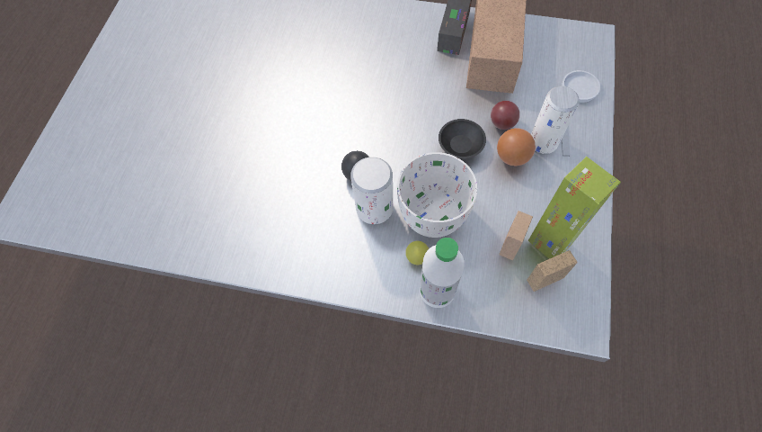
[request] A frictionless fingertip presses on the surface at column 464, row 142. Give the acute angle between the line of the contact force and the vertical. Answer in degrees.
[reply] approximately 0 degrees
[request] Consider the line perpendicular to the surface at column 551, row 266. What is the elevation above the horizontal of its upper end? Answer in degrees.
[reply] approximately 89 degrees
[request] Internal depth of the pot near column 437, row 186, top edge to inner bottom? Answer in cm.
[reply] approximately 9.4 centimetres
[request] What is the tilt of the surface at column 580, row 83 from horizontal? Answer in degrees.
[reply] approximately 0 degrees
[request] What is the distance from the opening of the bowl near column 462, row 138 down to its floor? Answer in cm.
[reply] approximately 1.9 centimetres
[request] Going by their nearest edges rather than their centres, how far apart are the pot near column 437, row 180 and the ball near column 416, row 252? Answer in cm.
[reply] approximately 1.2 centimetres
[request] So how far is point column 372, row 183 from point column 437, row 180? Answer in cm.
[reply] approximately 15.9 centimetres
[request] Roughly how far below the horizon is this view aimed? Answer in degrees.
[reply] approximately 64 degrees
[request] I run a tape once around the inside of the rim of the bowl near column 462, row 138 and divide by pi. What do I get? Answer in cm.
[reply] approximately 7.9 centimetres
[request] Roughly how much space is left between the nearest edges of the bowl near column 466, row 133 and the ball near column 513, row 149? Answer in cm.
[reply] approximately 2.1 centimetres
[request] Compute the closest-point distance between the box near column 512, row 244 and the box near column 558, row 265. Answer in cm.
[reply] approximately 3.9 centimetres
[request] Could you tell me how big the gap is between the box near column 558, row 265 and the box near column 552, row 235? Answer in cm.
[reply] approximately 0.7 centimetres
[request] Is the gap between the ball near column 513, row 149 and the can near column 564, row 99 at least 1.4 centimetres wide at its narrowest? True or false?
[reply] false
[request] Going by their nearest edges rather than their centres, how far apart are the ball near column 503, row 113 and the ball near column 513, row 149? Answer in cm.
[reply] approximately 1.6 centimetres
